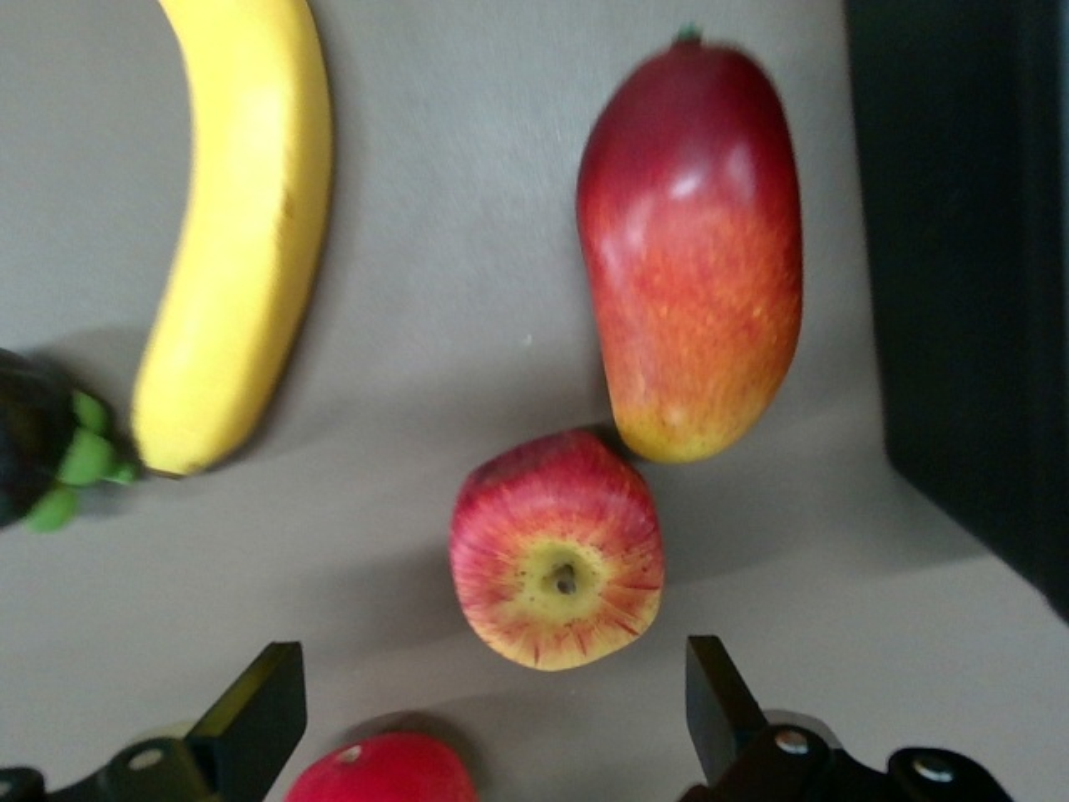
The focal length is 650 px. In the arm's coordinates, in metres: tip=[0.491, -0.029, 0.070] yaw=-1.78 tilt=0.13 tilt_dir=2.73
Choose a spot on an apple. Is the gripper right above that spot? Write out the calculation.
Apple: pixel (555, 533)
Spot straight below the gripper: (505, 610)
Offset right in the picture: about 0.015 m
Offset up in the picture: about 0.022 m
Picture right, in the arm's axes = (cos(yaw), sin(yaw)) = (cos(-1.78), sin(-1.78)) = (-0.208, -0.978)
Picture up, in the arm's axes = (-sin(yaw), cos(yaw)) = (0.978, -0.208)
Move = offset right * picture right + offset up * picture up = 0.015 * (-0.208, -0.978) + 0.022 * (0.978, -0.208) = (0.018, -0.019) m
Target = tip + move = (0.491, -0.029) + (0.018, -0.019) = (0.509, -0.048) m
Length of the move = sqrt(0.018^2 + (-0.019)^2) = 0.026 m
Lined up (within 0.02 m)? 0.026 >= 0.02, so no
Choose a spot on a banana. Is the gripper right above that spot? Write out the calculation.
Banana: pixel (261, 166)
Spot straight below the gripper: (505, 610)
Offset right in the picture: about -0.069 m
Offset up in the picture: about 0.125 m
Picture right, in the arm's axes = (cos(yaw), sin(yaw)) = (cos(-1.78), sin(-1.78)) = (-0.208, -0.978)
Picture up, in the arm's axes = (-sin(yaw), cos(yaw)) = (0.978, -0.208)
Move = offset right * picture right + offset up * picture up = -0.069 * (-0.208, -0.978) + 0.125 * (0.978, -0.208) = (0.137, 0.041) m
Target = tip + move = (0.491, -0.029) + (0.137, 0.041) = (0.628, 0.012) m
Length of the move = sqrt(0.137^2 + 0.041^2) = 0.143 m
Lined up (within 0.02 m)? 0.143 >= 0.02, so no
